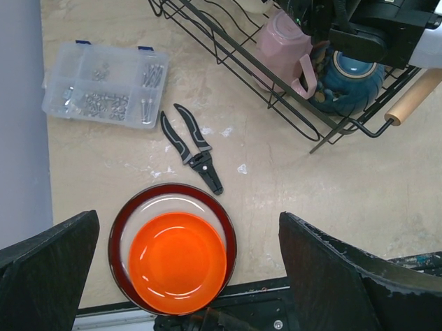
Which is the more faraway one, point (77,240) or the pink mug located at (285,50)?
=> pink mug located at (285,50)
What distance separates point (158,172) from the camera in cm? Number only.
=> 51.2
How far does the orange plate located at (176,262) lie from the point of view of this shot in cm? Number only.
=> 46.8
